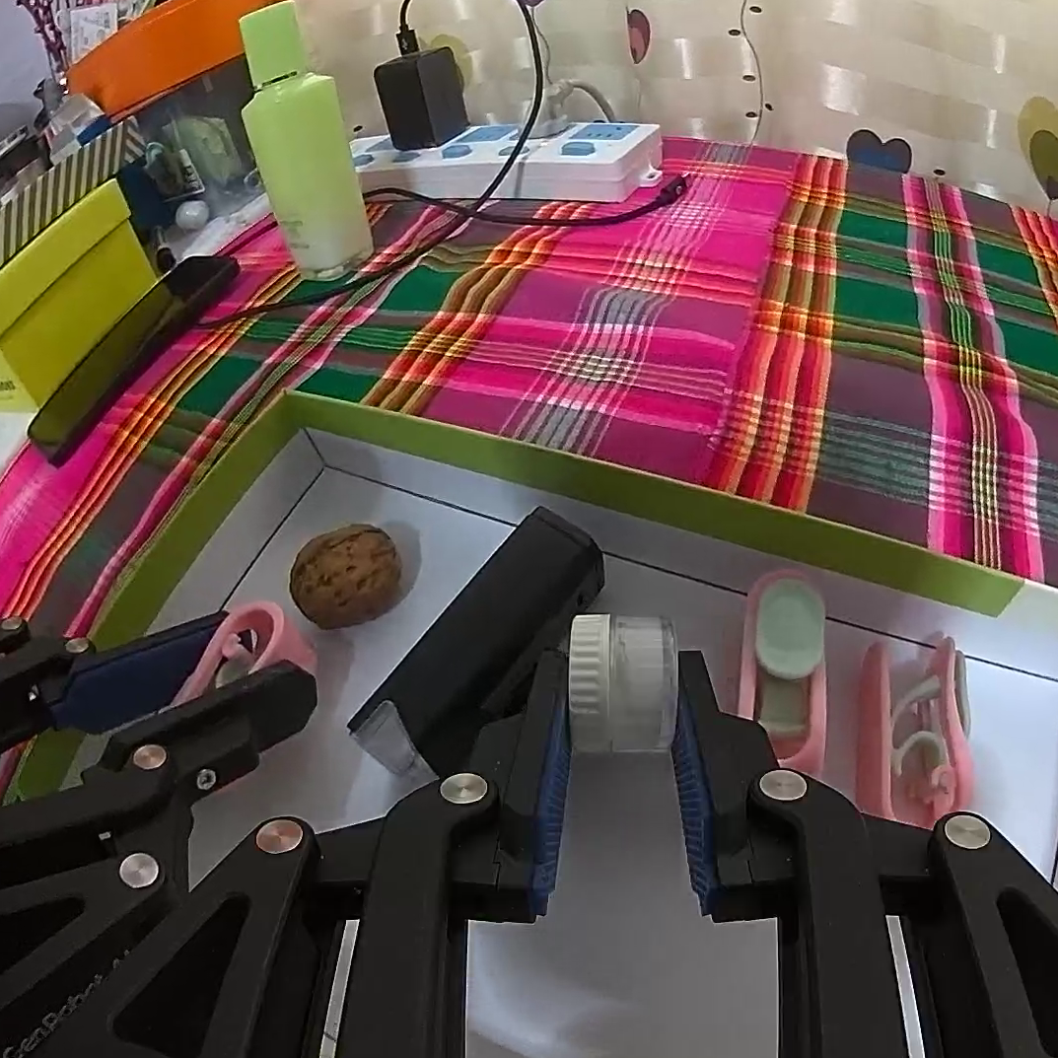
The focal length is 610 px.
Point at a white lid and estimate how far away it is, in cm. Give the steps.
Pixel: (623, 683)
Edges: (624, 616), (624, 753)
Span in pixels = 753 - 616 = 137 px
True span ≈ 2.7 cm
Depth = focal length × true span / span in pixels = 610 × 2.7 / 137 = 12.0 cm
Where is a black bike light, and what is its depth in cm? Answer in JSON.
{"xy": [500, 635], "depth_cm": 12.0}
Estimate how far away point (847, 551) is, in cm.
12.1
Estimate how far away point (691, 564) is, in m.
0.146
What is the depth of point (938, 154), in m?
0.319
